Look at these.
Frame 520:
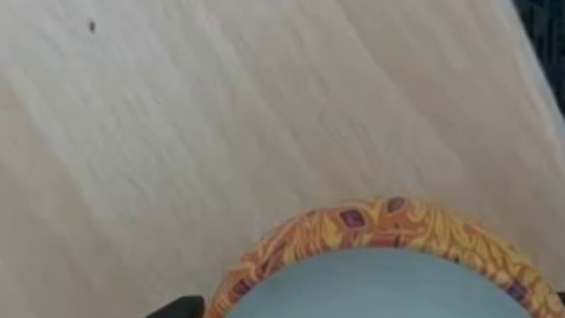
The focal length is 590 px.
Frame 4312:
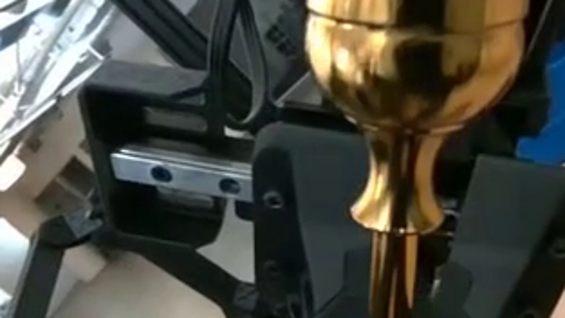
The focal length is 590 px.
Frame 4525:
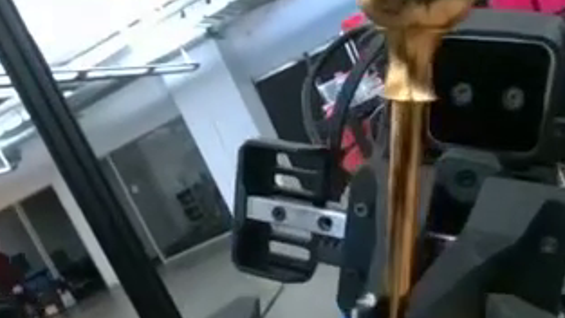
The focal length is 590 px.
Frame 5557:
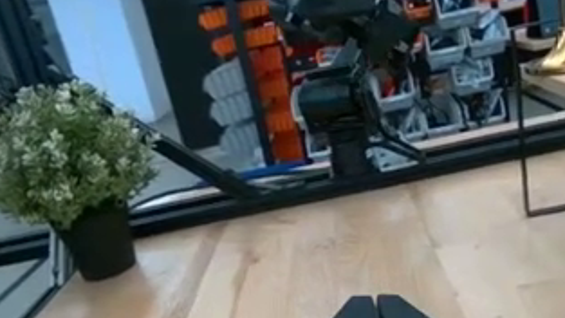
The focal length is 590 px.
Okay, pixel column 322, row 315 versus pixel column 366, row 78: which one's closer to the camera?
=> Looks like pixel column 322, row 315.
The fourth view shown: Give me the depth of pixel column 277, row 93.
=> 2997 mm from the camera.
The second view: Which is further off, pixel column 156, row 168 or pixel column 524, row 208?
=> Pixel column 156, row 168 is more distant.
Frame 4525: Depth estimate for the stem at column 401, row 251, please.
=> It's about 132 mm away.
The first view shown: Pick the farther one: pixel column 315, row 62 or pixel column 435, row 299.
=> Pixel column 315, row 62 is further away.
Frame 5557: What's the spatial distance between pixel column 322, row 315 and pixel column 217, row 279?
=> Around 162 mm.
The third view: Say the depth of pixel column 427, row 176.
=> 202 mm from the camera.
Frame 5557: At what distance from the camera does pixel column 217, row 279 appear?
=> That's 608 mm.
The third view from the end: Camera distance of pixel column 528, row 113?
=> Close to 153 mm.
